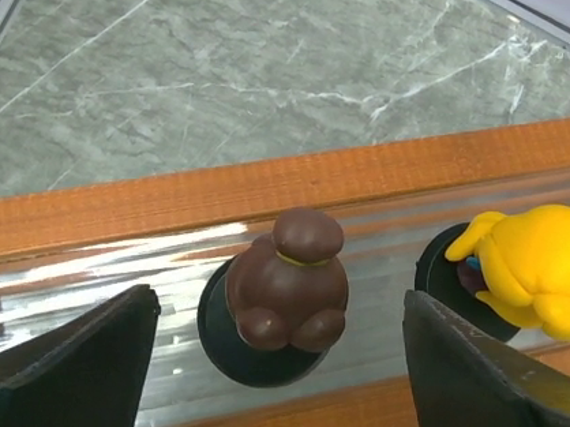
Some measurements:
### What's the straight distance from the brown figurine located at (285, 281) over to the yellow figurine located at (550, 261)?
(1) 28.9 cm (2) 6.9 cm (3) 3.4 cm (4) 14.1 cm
2

